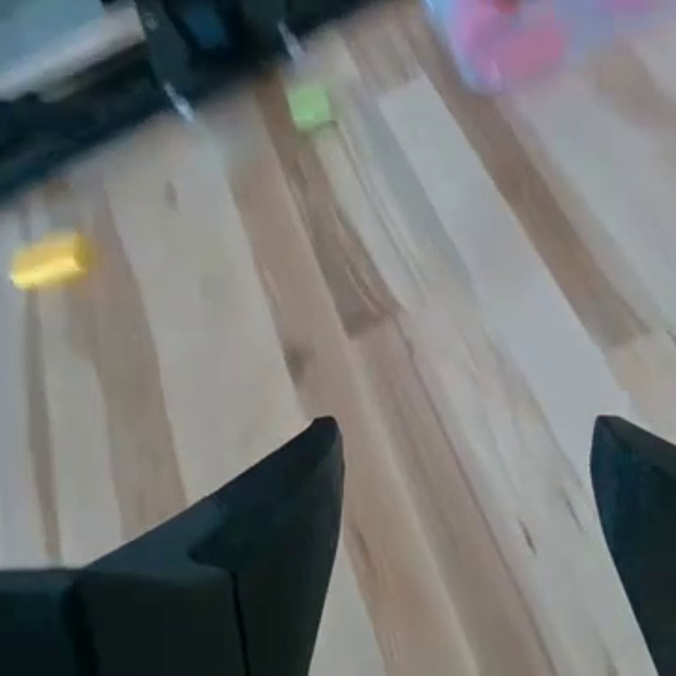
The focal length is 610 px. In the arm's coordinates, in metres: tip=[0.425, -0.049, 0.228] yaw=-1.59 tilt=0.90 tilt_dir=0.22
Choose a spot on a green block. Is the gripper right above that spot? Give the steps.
Green block: at (310, 104)
Spot straight below the gripper: (565, 593)
Error right in the image: about -0.158 m
Error up in the image: about 0.368 m
Image right, in the arm's axes = (cos(yaw), sin(yaw)) = (cos(-1.59), sin(-1.59)) = (-0.019, -1.000)
Image up, in the arm's axes = (-sin(yaw), cos(yaw)) = (1.000, -0.019)
Move = error right * image right + error up * image up = -0.158 * (-0.019, -1.000) + 0.368 * (1.000, -0.019) = (0.371, 0.151) m
New position = tip + move = (0.425, -0.049) + (0.371, 0.151) = (0.796, 0.102) m
Length of the move = sqrt(0.371^2 + 0.151^2) = 0.401 m
Lined up (within 0.02 m)? 0.401 >= 0.02, so no
